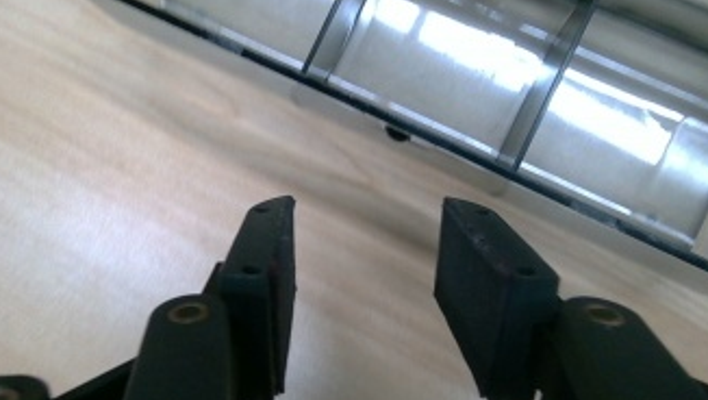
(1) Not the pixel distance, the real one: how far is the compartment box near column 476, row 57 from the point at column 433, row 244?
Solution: 59 millimetres
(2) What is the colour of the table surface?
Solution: Light wood brown
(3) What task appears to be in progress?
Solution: The gripper is positioned near a divided container, but the specific task cannot be determined from this view.
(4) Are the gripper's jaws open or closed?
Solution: The gripper's jaws are open.
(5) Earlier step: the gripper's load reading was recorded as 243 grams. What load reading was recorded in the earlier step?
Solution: 243 grams
